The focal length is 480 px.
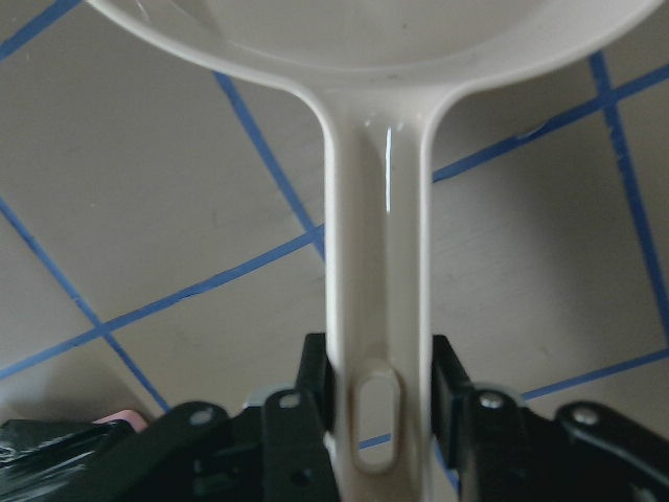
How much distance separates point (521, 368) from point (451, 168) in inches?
7.56

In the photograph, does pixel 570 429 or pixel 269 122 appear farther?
pixel 269 122

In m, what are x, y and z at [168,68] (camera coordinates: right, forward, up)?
(-0.124, 0.352, 0.132)

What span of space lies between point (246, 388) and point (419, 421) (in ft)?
1.136

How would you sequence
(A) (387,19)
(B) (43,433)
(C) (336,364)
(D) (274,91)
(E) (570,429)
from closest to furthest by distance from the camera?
1. (E) (570,429)
2. (C) (336,364)
3. (A) (387,19)
4. (D) (274,91)
5. (B) (43,433)

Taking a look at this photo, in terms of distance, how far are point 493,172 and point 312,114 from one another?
0.141m

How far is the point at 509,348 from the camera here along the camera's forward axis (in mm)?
418

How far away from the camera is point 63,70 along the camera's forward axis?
364mm

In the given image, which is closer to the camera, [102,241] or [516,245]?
[516,245]

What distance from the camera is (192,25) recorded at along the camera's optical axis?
162 mm

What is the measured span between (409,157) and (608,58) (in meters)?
0.259

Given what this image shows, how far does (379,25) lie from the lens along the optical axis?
17.3 centimetres

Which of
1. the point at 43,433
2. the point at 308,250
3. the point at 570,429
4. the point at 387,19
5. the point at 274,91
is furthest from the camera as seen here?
the point at 43,433

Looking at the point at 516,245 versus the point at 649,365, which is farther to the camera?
the point at 649,365

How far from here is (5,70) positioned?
0.370m

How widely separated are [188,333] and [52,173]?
177mm

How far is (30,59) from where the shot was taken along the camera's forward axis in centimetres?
36.4

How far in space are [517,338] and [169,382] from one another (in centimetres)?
32.5

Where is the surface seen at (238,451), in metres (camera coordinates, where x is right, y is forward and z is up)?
(-0.021, 0.101, -0.042)

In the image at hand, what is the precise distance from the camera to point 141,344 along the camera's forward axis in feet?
1.497

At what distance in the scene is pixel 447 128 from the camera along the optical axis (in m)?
0.347

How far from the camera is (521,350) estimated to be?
1.370ft

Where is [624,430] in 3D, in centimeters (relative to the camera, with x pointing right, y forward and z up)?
(5.9, 9.9, -3.7)
